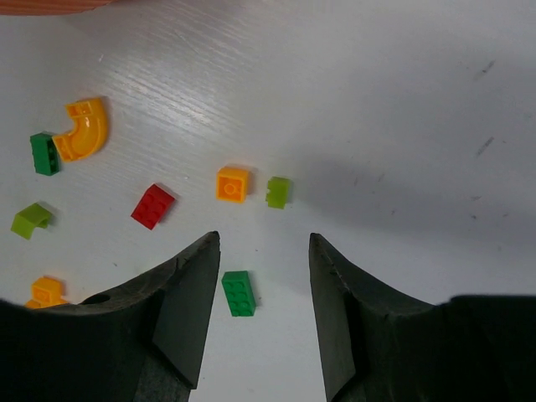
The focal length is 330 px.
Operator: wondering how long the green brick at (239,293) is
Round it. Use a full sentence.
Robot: Measured along its longest side, the green brick at (239,293) is about 3 cm.
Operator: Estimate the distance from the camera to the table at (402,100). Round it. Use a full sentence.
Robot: As far as I can tell, the table at (402,100) is 16 cm from the camera.
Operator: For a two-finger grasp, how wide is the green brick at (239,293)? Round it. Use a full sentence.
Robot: The width across the green brick at (239,293) works out to 2 cm.
